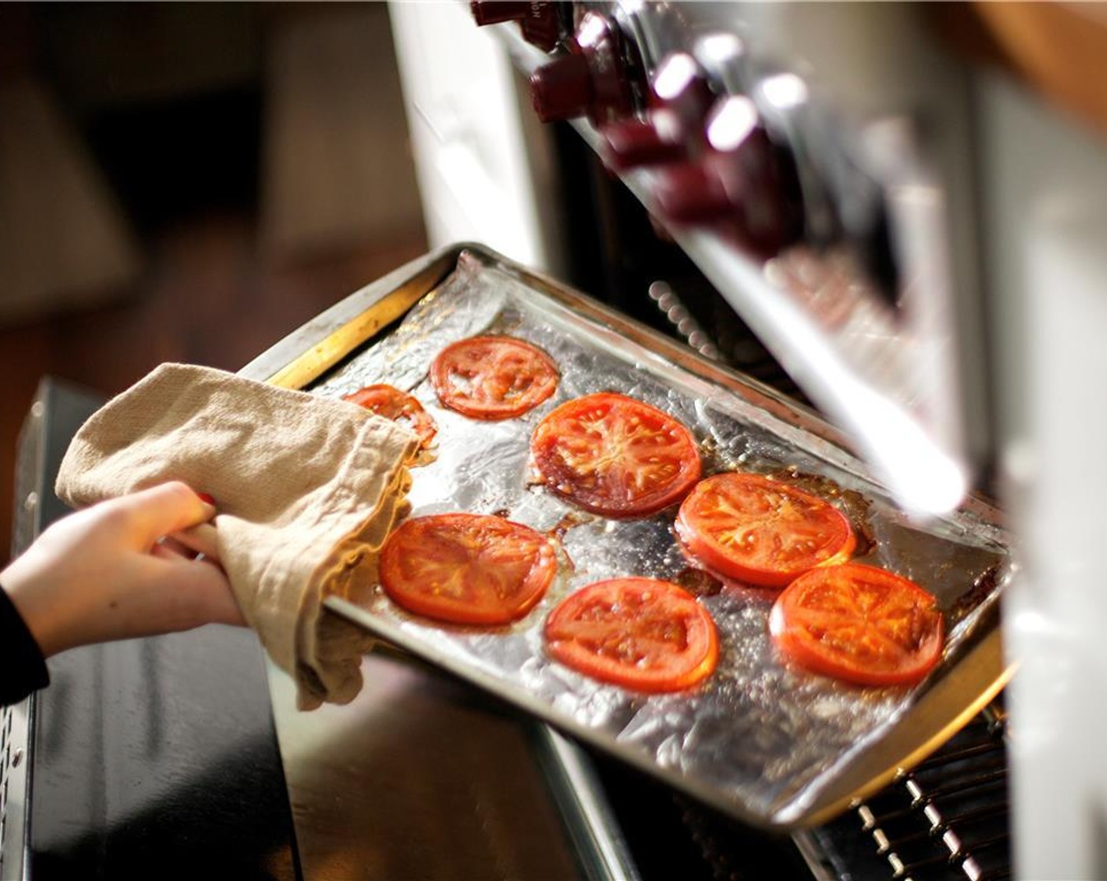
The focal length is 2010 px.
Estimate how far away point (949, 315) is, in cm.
53.7
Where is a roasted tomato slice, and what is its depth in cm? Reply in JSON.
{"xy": [761, 530], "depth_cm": 81.7}
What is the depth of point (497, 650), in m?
0.782
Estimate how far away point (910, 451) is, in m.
0.564
